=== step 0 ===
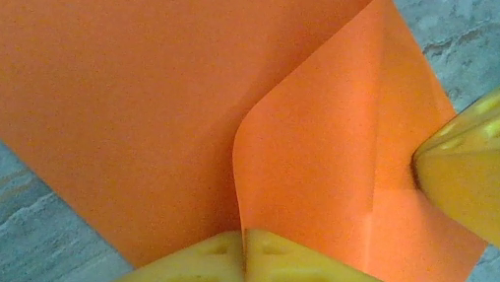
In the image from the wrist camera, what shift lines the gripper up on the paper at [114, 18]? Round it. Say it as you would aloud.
Three centimetres to the left; five centimetres up.
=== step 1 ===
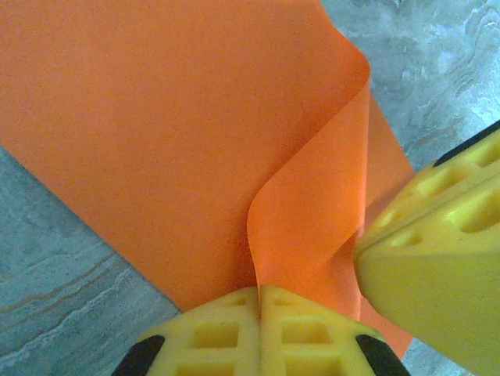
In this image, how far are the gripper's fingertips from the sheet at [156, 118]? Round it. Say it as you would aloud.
Six centimetres.
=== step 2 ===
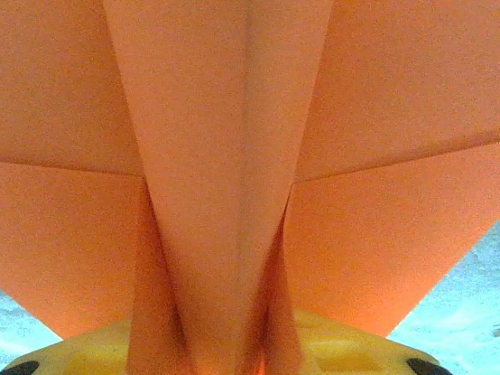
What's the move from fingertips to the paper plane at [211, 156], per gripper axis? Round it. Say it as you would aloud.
Zero centimetres to the left; five centimetres up; one centimetre back.
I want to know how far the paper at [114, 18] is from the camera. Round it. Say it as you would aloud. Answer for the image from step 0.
Eight centimetres.
